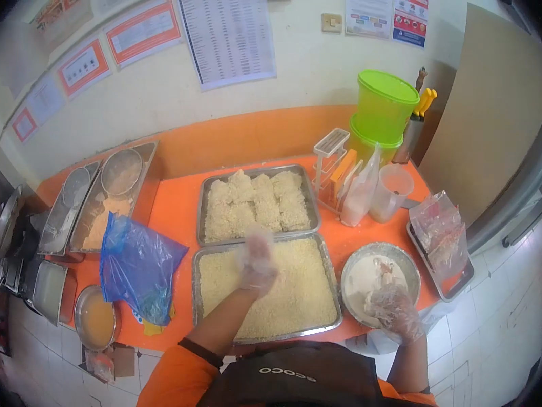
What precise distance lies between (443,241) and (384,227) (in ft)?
0.70

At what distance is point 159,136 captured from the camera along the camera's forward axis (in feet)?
2.62

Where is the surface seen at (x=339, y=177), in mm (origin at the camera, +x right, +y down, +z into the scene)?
(177, -68, 520)

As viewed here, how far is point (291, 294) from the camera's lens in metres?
0.49

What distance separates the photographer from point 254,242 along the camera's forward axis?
473mm

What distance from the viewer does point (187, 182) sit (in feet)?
2.63

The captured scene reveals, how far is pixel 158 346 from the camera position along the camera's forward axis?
0.45 metres

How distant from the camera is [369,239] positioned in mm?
599

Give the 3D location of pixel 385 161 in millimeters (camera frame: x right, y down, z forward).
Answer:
(415, -151, 658)

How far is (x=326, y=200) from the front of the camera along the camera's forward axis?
0.69 m

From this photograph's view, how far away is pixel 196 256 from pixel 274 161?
0.47m

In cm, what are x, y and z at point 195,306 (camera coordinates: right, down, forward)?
(-19.7, 27.2, 47.6)

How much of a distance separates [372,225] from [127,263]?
762mm

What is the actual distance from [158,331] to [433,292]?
0.95 meters

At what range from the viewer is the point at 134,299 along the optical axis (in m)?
0.44

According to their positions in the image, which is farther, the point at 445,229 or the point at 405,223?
the point at 405,223

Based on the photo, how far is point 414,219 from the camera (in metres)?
0.50

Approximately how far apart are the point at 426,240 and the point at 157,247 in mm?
791

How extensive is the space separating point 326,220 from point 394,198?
0.767 feet
